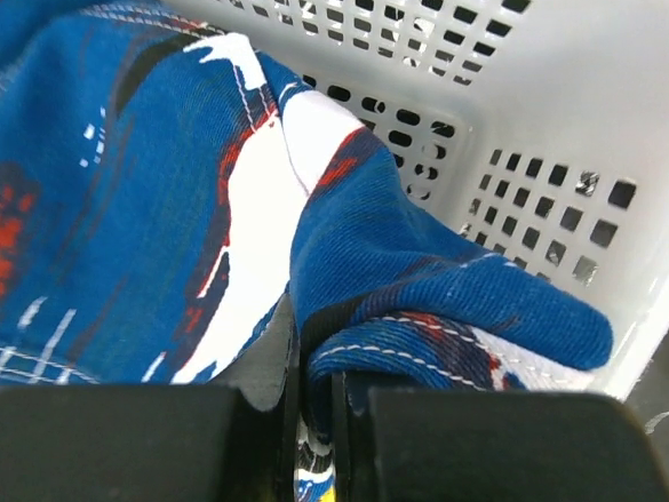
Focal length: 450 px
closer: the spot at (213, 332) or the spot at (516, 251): the spot at (516, 251)
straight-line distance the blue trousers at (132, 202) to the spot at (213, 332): 6 cm
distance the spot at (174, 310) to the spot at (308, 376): 11 cm
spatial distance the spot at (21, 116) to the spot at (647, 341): 21 cm
